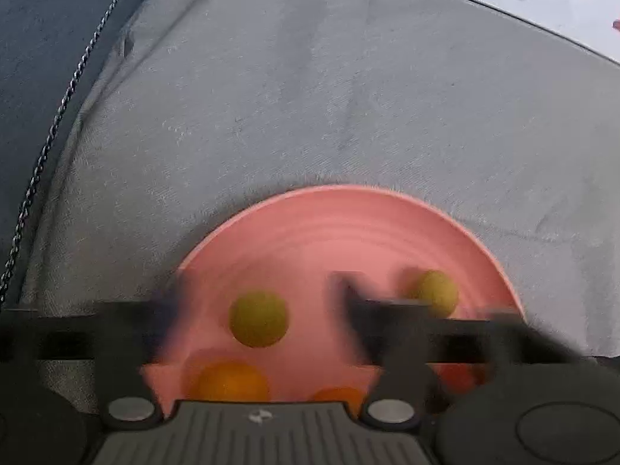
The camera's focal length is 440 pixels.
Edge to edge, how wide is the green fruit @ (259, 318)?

The physical width of the green fruit @ (259, 318) comes out to 2.8 centimetres.

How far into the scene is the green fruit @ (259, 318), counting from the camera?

From the viewpoint of this photo, the green fruit @ (259, 318) is 19.4 centimetres away.

